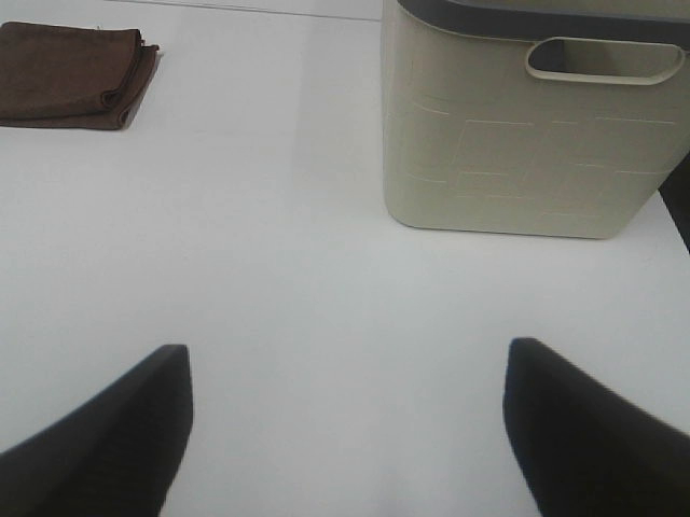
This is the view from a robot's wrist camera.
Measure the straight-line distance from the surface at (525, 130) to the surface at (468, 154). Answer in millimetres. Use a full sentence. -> The direct distance between the surface at (525, 130) and the surface at (468, 154) works out to 42 mm.
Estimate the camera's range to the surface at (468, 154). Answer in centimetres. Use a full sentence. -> The surface at (468, 154) sits 39.5 cm from the camera.
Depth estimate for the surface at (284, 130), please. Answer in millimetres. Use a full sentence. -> Measured from the camera, the surface at (284, 130) is 544 mm away.
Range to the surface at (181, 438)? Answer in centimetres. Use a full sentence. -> The depth of the surface at (181, 438) is 11.2 cm.
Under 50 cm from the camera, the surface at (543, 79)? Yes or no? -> yes
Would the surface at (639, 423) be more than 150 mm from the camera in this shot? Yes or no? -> no
